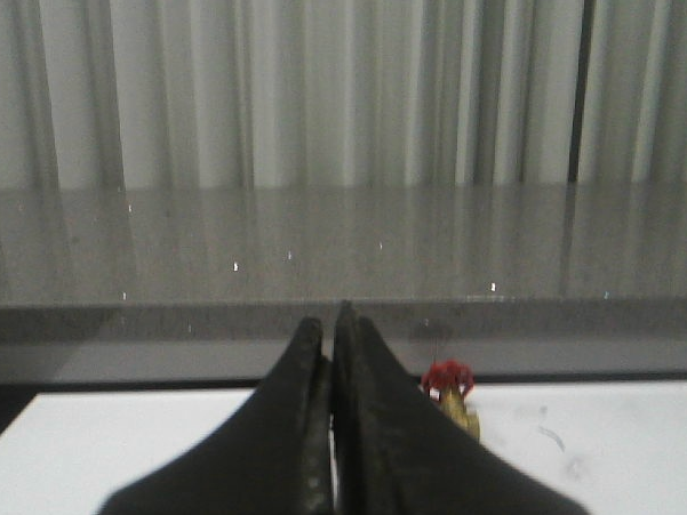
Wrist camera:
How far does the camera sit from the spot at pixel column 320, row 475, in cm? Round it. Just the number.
7

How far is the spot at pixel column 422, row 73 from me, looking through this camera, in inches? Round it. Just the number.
44

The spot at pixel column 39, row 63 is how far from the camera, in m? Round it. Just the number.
1.10

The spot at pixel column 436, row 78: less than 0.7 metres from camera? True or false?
false

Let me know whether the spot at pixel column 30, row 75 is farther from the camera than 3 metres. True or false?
false

